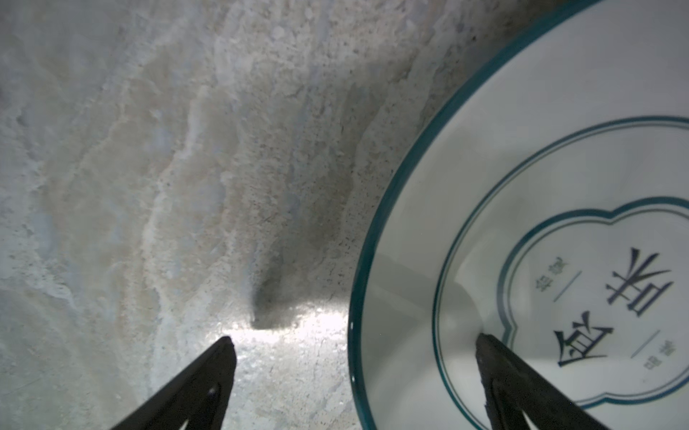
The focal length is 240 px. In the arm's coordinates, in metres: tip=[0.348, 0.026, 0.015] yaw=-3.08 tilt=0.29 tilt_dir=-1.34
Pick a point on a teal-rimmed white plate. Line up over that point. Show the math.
Teal-rimmed white plate: at (527, 239)
Spot straight below the gripper: (351, 349)
Offset right in the picture ≈ 0.065 m
Offset up in the picture ≈ 0.041 m
Picture right, in the arm's axes = (cos(yaw), sin(yaw)) = (cos(-3.08), sin(-3.08)) = (-0.998, -0.062)
Picture up, in the arm's axes = (-sin(yaw), cos(yaw)) = (0.062, -0.998)
Move = offset right × picture right + offset up × picture up = 0.065 × (-0.998, -0.062) + 0.041 × (0.062, -0.998) = (-0.062, -0.045) m
Goal = tip + move = (0.348, 0.026) + (-0.062, -0.045) = (0.286, -0.019) m
Length of the move = √((-0.062)² + (-0.045)²) = 0.077 m
Lined up to begin with (within 0.02 m)? 0.077 ≥ 0.02, so no
